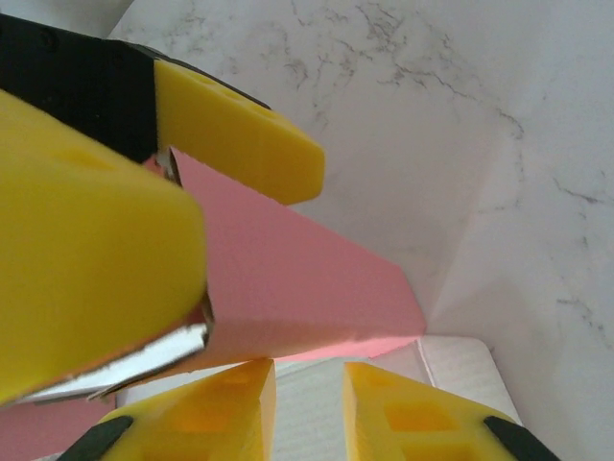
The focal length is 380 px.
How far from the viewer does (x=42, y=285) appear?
0.034m

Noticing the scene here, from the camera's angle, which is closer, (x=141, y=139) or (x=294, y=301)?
(x=294, y=301)

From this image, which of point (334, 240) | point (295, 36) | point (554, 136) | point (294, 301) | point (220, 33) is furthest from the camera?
point (220, 33)

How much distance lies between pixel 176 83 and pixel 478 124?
128 mm

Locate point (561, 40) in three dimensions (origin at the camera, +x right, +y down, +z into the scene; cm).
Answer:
(10.8, -8.2, 15.9)

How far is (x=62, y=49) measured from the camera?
0.346 feet

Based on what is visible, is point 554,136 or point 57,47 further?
point 554,136

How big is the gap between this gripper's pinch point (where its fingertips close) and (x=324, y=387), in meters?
0.083

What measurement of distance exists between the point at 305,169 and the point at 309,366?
10.3cm

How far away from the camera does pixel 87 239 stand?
1.38 inches

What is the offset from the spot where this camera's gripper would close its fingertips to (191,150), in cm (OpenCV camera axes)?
(-3.7, -6.2, 2.7)

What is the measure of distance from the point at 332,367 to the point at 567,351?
3.56 inches

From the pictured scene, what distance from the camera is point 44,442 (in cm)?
21.7

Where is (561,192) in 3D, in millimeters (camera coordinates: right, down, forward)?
(97, -16, 143)

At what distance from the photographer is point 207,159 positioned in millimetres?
120

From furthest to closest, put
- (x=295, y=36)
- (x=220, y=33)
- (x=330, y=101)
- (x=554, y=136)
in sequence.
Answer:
(x=220, y=33)
(x=295, y=36)
(x=330, y=101)
(x=554, y=136)

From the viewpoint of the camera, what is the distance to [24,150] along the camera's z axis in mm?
35

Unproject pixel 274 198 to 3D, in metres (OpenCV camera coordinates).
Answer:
(-0.010, -0.011, 0.118)

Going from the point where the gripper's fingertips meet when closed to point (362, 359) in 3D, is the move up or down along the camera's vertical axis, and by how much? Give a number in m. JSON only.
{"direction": "down", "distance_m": 0.018}

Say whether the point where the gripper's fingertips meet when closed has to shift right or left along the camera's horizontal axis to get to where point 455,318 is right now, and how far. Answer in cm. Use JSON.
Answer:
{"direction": "right", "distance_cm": 5.8}

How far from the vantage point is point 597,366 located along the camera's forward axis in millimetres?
123

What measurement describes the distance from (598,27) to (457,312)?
13.0 centimetres

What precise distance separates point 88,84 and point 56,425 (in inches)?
8.28

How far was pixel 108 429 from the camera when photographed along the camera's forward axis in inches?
2.38

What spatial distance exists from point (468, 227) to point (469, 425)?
0.109 metres

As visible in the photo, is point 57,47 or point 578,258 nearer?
point 57,47

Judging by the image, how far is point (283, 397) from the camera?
0.178 meters
